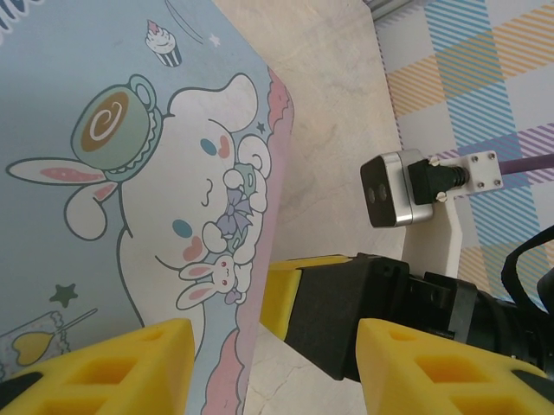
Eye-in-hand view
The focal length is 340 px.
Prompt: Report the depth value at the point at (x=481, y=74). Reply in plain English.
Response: In this image, the depth of the point at (x=481, y=74) is roughly 0.568 m.

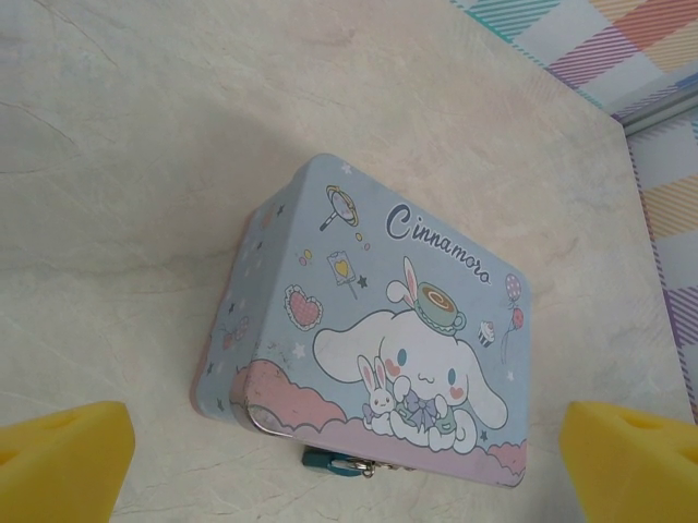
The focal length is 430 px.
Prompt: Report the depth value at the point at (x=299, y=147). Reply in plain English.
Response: In this image, the depth of the point at (x=299, y=147) is roughly 0.295 m.

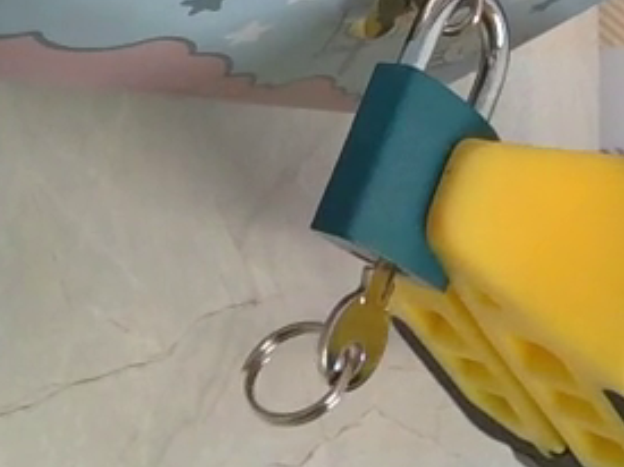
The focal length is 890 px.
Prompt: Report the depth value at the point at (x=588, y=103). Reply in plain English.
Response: In this image, the depth of the point at (x=588, y=103) is roughly 0.635 m.

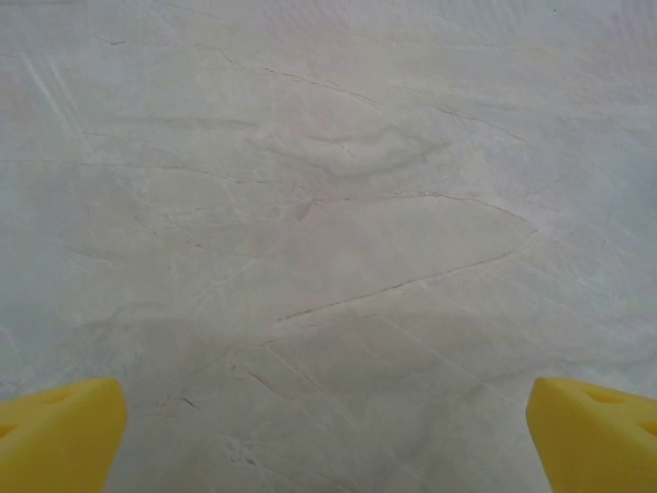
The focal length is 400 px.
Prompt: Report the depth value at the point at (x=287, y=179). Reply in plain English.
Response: In this image, the depth of the point at (x=287, y=179) is roughly 0.189 m.

